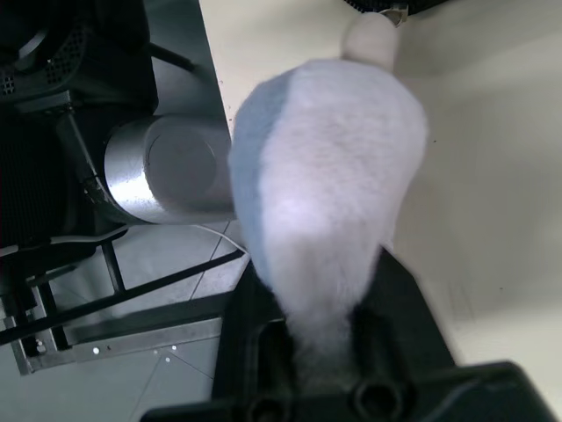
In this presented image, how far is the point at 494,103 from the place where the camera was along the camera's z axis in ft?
0.414

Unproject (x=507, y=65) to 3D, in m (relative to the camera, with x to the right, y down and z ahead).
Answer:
(0.084, -0.053, 0.125)

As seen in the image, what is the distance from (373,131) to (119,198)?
233mm

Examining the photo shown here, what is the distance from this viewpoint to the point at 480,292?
0.132m

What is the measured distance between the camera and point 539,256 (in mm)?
129

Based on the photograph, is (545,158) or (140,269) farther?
(140,269)

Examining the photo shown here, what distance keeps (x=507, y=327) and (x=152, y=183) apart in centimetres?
22.1

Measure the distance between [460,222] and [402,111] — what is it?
0.277ft

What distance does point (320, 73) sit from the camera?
64 mm

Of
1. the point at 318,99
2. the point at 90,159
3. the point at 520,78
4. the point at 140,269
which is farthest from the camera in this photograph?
the point at 140,269

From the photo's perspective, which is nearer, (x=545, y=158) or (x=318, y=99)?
(x=318, y=99)

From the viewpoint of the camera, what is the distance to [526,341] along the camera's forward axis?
132mm

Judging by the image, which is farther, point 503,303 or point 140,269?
point 140,269

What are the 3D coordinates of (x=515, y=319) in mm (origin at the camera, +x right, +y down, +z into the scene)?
(92, 42, 132)

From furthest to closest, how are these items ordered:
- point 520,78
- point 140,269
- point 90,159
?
point 140,269
point 90,159
point 520,78

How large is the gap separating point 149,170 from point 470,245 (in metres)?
0.203

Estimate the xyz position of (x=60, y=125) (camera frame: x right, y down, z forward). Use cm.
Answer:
(-16.4, -6.5, 26.0)

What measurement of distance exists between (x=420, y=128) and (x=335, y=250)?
31mm

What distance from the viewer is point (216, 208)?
0.287 m

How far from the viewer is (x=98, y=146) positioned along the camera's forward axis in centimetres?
26.5

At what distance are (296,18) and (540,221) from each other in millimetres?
122

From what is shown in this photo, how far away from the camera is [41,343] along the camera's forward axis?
3.371ft

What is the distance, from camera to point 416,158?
69mm
